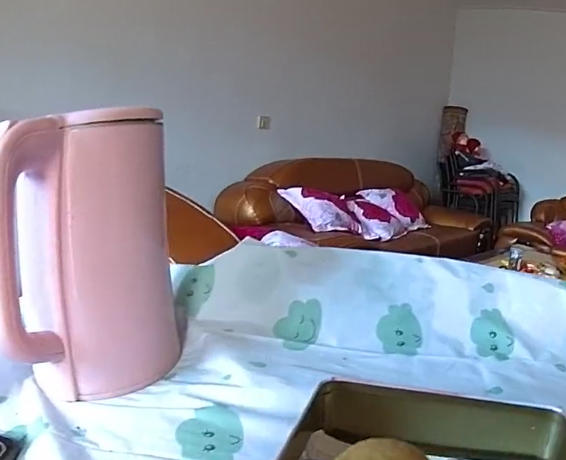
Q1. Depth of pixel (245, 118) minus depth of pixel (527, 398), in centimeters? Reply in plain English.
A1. By about 261.5 centimetres.

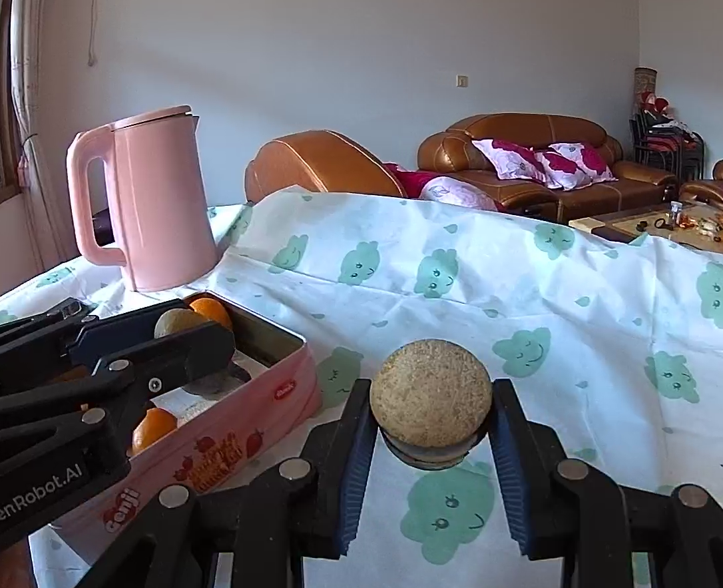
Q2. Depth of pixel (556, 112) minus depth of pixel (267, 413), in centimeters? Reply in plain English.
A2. By about 279.5 centimetres.

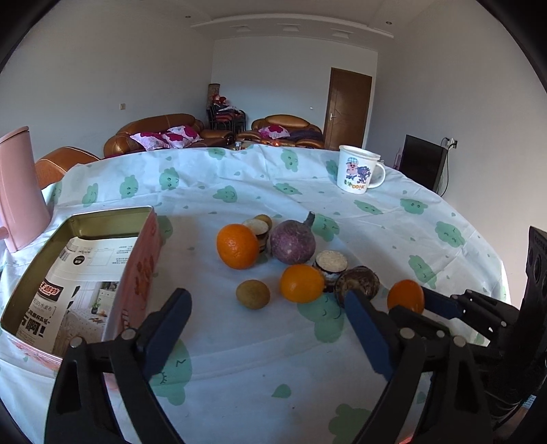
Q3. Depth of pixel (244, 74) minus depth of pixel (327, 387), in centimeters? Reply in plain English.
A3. By about 337.9 centimetres.

